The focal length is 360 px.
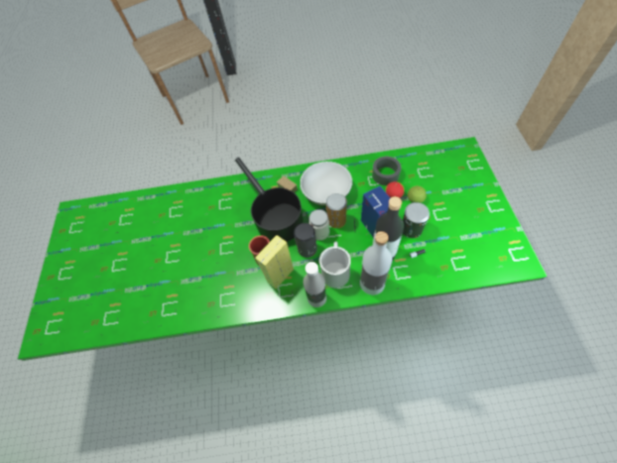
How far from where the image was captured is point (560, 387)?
1590mm

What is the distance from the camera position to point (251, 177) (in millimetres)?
1235

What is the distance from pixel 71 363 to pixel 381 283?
170.1cm

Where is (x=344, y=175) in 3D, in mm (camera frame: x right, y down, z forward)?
(131, -202, 1291)

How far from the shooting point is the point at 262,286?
3.765 ft

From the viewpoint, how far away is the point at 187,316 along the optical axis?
43.93 inches

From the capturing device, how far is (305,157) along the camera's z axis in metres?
2.376

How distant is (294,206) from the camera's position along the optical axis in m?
1.284

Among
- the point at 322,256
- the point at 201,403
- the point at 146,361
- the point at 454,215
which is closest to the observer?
the point at 322,256

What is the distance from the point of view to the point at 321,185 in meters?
1.323

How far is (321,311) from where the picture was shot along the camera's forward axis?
3.586 ft

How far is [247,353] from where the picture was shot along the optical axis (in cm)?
177.0

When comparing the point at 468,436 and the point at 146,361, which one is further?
the point at 146,361

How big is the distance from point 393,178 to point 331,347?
91.6cm

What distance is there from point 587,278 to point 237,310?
1793 millimetres

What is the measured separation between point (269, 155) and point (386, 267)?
165.9cm

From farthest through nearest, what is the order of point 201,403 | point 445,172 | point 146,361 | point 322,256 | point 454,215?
point 146,361 → point 201,403 → point 445,172 → point 454,215 → point 322,256

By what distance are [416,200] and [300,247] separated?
17.14 inches

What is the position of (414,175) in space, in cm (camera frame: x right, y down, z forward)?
(39.1, -20.6, 131.7)

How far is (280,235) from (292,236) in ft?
0.170

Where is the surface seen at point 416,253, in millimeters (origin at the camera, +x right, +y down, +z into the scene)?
(346, 70, 1147)

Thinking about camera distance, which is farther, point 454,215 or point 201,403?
point 201,403
